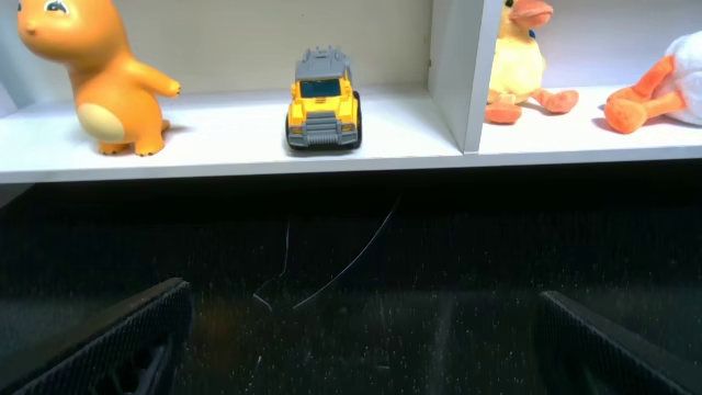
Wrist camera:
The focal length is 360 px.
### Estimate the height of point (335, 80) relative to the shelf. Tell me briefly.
It's 2.2 inches up.

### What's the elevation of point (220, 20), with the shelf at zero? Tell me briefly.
It's 3.3 inches up.

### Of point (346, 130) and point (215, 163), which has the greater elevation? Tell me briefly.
It's point (346, 130).

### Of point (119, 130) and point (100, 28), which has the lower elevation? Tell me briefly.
It's point (119, 130).

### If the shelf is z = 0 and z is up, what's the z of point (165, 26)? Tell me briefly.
It's 3.2 inches up.

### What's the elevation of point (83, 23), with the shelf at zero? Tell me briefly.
Its height is 4.4 inches.

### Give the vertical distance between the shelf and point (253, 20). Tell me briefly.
It's 3.2 inches up.

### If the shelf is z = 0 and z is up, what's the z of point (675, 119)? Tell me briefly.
It's 0.0 inches up.

